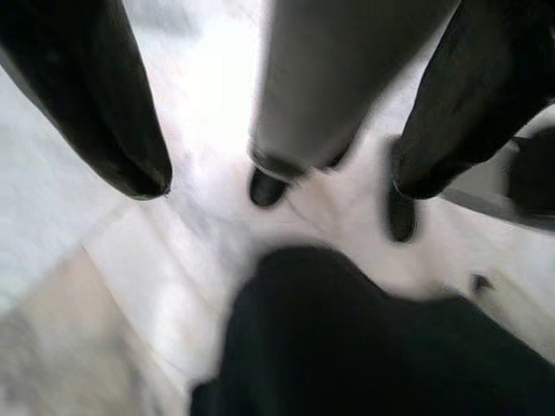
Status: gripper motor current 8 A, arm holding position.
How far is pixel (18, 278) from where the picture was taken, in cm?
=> 57.1 centimeters.
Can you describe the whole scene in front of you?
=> Three finger-like parts, two black and one grey, reach in from the top of the view over a pale, shiny floor. A large, blurry dark shape fills much of the lower part, and more dark and grey shapes are at the right. Bright light reflects off the floor near the top.
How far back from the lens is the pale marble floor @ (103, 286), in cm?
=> 57.2 centimeters.
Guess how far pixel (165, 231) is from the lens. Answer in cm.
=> 58.6 centimeters.
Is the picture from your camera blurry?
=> Yes, much of the picture is blurry.
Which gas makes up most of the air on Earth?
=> Nitrogen
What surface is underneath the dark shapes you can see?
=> A pale, shiny floor
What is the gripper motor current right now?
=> 8 A
